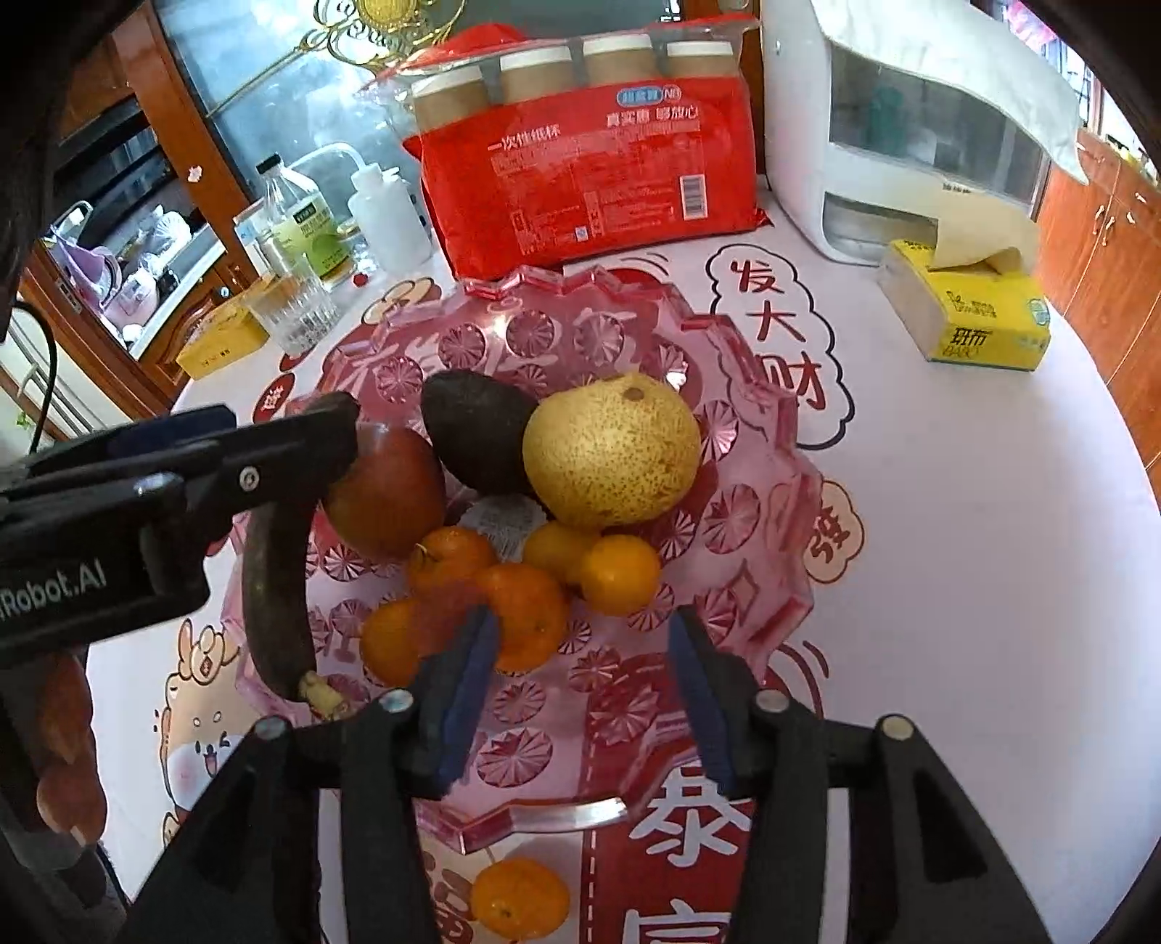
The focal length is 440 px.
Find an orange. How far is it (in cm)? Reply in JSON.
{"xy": [622, 568], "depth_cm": 16.2}
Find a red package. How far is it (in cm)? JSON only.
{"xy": [582, 171], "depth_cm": 27.2}
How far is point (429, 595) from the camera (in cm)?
17.0
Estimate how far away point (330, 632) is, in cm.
18.4
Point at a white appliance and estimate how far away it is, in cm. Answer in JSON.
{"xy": [852, 171], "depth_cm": 20.9}
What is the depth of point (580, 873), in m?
0.144
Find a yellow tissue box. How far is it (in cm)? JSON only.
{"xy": [231, 332], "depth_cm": 39.0}
